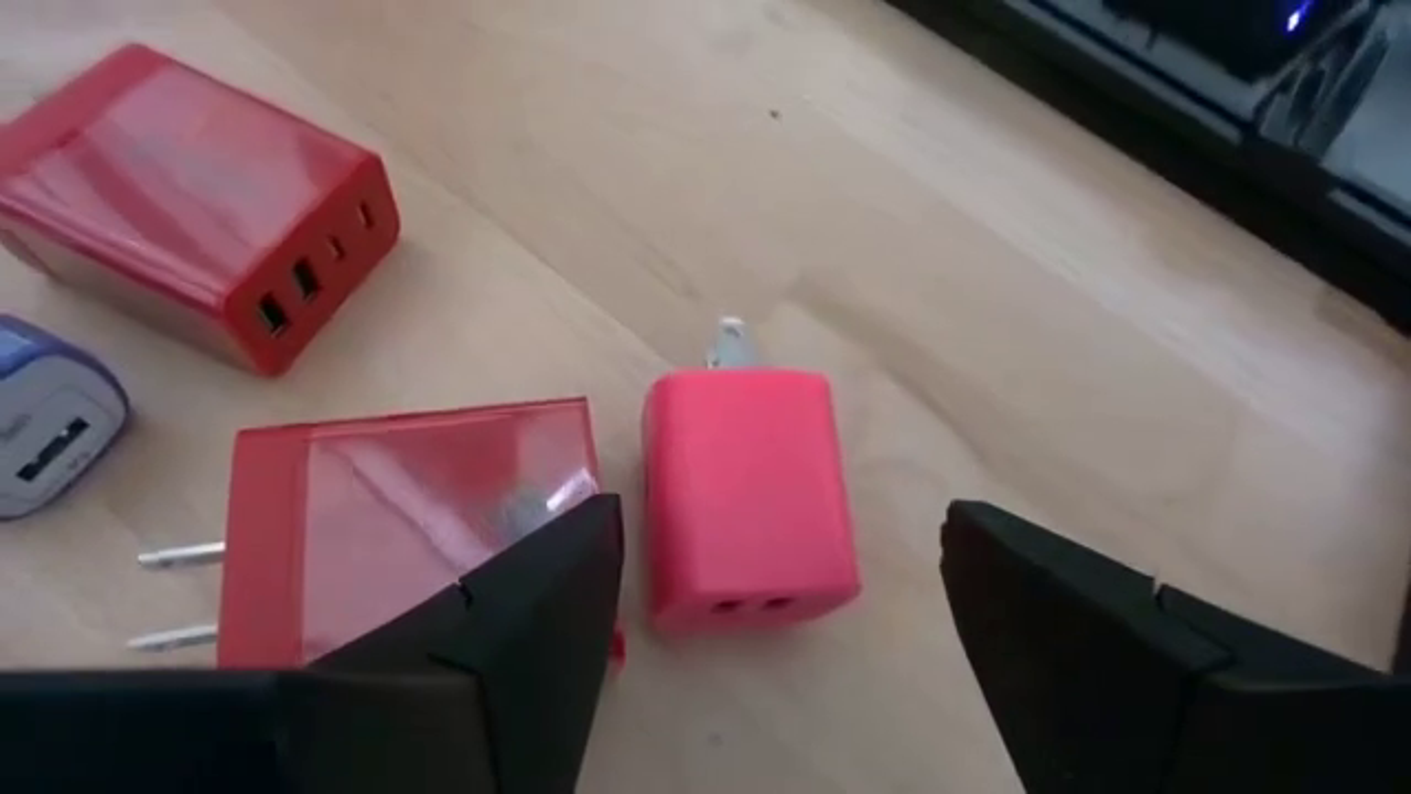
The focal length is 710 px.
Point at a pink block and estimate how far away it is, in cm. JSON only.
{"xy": [741, 506], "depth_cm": 11.0}
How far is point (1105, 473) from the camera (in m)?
0.153
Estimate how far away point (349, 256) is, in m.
0.143
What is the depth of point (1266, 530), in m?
0.151
